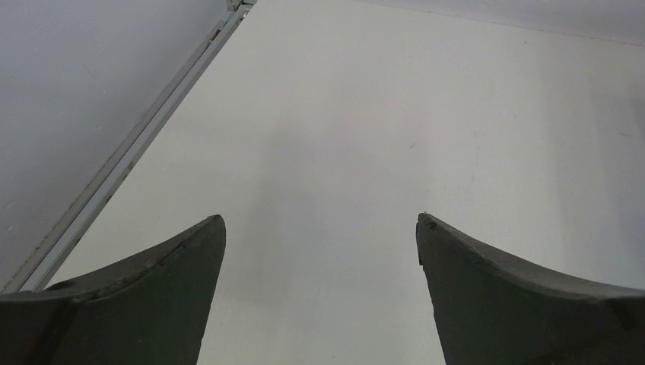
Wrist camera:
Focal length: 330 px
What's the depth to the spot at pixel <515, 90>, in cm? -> 36 cm
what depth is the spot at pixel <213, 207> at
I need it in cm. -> 27 cm
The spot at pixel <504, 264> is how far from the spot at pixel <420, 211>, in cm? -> 19 cm
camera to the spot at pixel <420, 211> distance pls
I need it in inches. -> 11 in
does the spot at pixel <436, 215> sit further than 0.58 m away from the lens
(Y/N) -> N
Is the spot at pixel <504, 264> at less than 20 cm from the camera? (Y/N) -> Y
